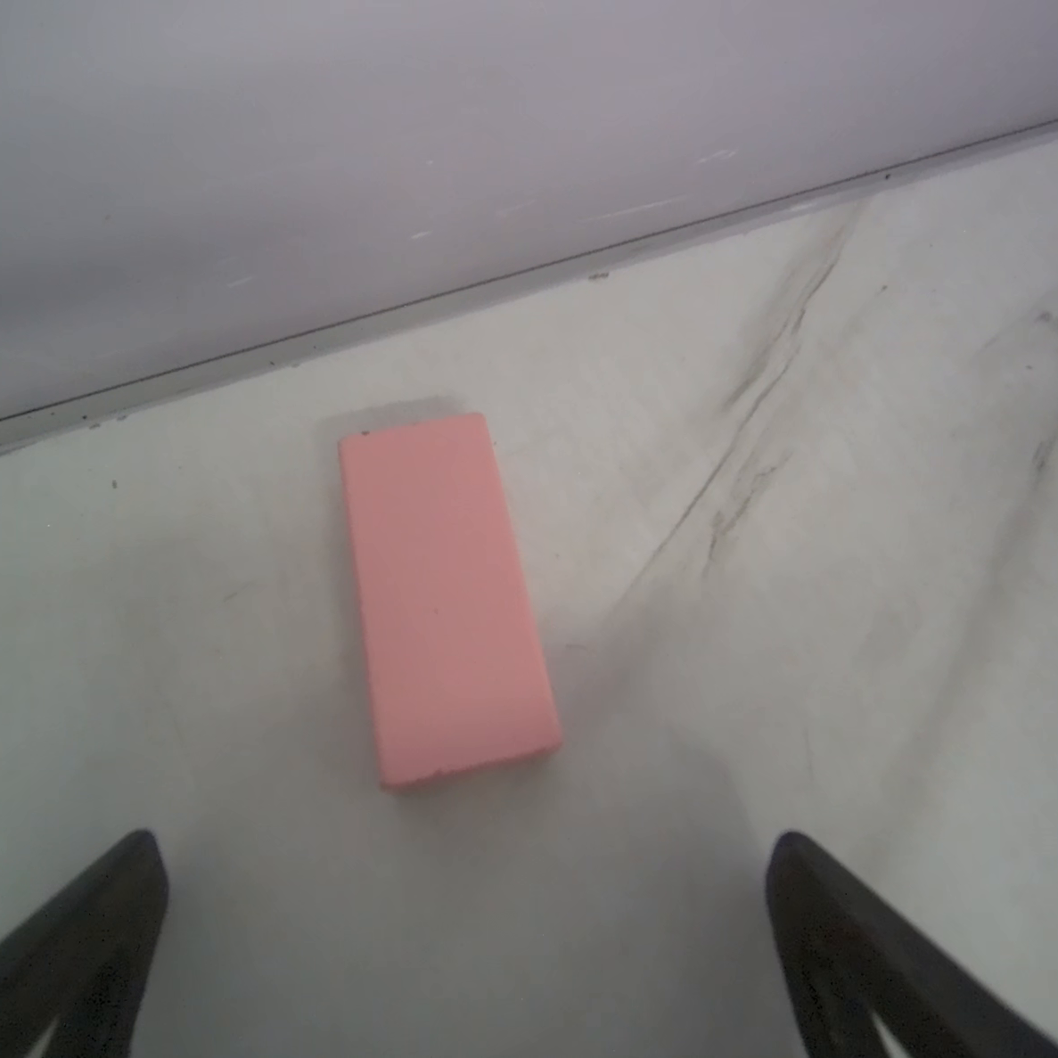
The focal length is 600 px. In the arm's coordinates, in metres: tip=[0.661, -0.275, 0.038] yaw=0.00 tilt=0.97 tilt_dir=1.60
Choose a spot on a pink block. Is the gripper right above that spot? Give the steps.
Pink block: at (460, 688)
Spot straight below the gripper: (468, 875)
Offset right in the image ≈ 0.000 m
Offset up in the image ≈ 0.025 m
Image right, in the arm's axes = (cos(yaw), sin(yaw)) = (cos(0.00), sin(0.00)) = (1.000, 0.000)
Image up, in the arm's axes = (-sin(yaw), cos(yaw)) = (0.000, 1.000)
Move = offset right * image right + offset up * image up = 0.000 * (1.000, 0.000) + 0.025 * (0.000, 1.000) = (0.000, 0.025) m
Target = tip + move = (0.661, -0.275) + (0.000, 0.025) = (0.661, -0.250) m
Distance to move = sqrt(0.000^2 + 0.025^2) = 0.025 m
Lined up (within 0.02 m)? 0.025 >= 0.02, so no
